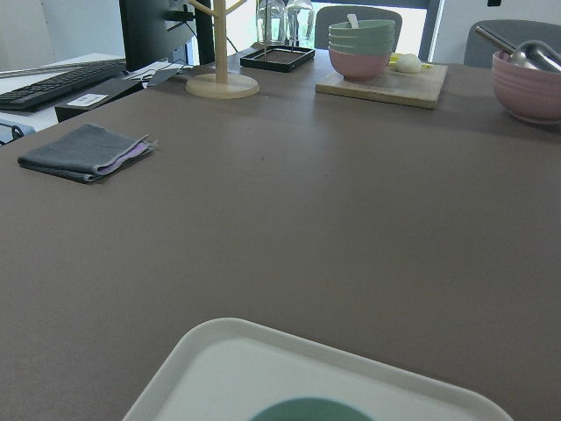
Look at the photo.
distance camera pixel column 349, row 110
about 75.0 cm
Which object lies further away from the lens, pixel column 33, row 324 or pixel column 296, row 161?
pixel column 296, row 161
If I'm looking through this camera, how far away is pixel column 141, row 210?
about 43.9 cm
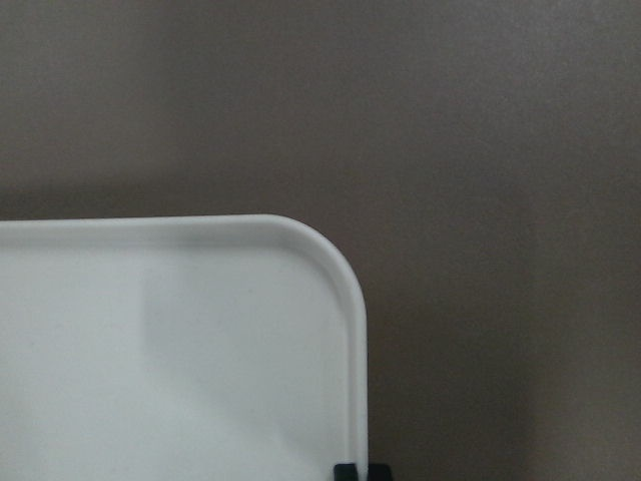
distance camera pixel column 273, row 260
about 19.4 cm
Which object lies further away from the lens, pixel column 105, row 187 or pixel column 512, row 166?
pixel column 105, row 187
If I'm looking through this camera, how far away is pixel column 395, row 145?
about 19.9 cm
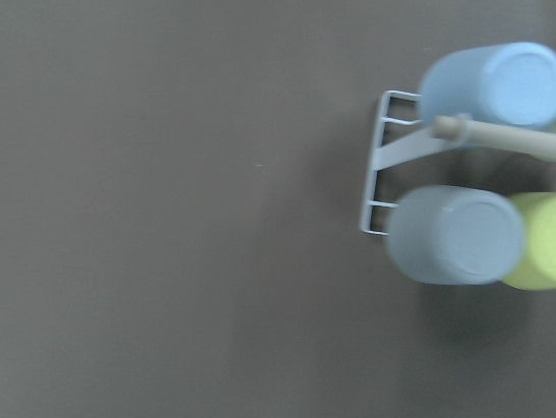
distance camera pixel column 138, row 175
about 42.5 cm
If I'm looking through this camera, how far away is pixel column 14, row 129?
about 41.5 cm
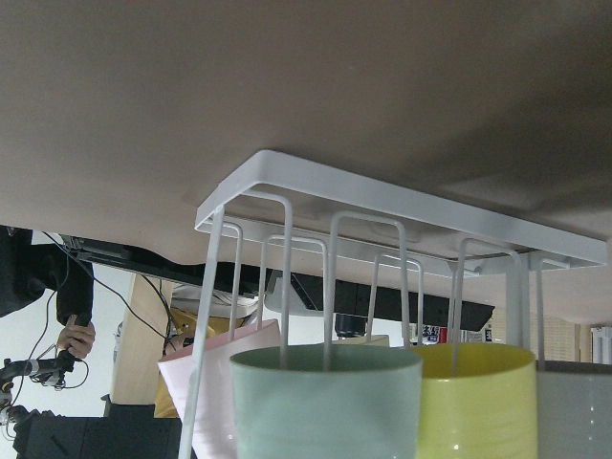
distance camera pixel column 185, row 272
about 57.1 cm
If I'm looking through this camera, how far away is pixel column 402, row 196?
about 20.8 cm
